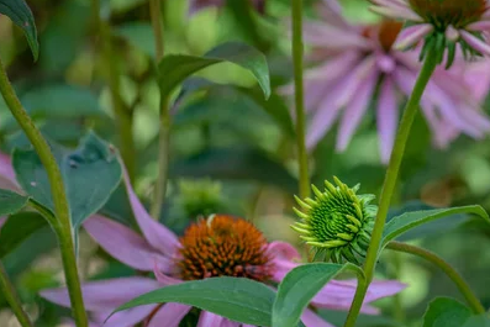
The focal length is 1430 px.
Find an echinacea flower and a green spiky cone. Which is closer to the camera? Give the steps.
Echinacea flower: at (378, 83), depth ≈ 60.8 cm
Green spiky cone: at (336, 222), depth ≈ 37.6 cm
Depths: 37.6 < 60.8
Closer: green spiky cone
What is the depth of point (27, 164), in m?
0.429
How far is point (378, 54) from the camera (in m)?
0.605
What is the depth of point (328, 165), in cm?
64.4
